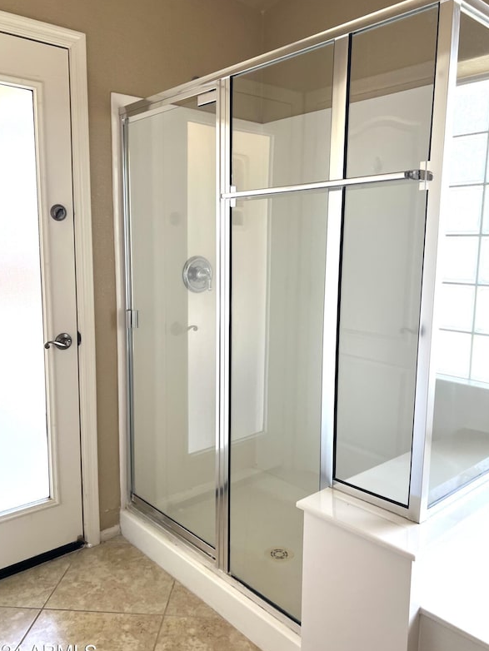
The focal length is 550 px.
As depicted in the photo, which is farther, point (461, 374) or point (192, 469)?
point (192, 469)

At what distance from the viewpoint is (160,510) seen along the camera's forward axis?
2424 millimetres

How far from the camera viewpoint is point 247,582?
1963 mm

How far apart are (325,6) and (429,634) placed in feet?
8.31

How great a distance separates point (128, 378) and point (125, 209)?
0.76 m

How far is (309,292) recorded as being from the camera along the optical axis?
1.97 m

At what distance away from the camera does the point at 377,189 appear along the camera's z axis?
1.48 meters

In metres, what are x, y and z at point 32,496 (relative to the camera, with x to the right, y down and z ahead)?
(-0.90, 0.72, 2.30)

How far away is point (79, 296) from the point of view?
7.60ft

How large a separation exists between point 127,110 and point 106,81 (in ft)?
0.46

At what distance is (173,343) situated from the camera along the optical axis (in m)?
2.34

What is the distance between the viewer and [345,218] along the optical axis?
1.54 metres

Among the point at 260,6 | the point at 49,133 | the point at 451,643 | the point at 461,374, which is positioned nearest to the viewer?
the point at 451,643

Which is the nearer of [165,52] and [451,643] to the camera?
[451,643]

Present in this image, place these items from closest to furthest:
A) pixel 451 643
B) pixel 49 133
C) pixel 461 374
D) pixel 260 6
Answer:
pixel 451 643 → pixel 461 374 → pixel 49 133 → pixel 260 6

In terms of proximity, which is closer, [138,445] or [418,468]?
[418,468]

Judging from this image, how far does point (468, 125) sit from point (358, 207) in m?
0.34

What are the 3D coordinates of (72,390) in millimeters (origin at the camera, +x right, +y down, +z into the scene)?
(-744, 279, 2351)

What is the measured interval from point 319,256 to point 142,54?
4.26ft

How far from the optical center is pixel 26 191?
2145 millimetres

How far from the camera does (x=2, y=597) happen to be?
6.95 feet

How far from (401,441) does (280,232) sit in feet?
2.95

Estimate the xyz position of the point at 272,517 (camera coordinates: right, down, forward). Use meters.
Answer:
(0.11, 0.74, 2.08)
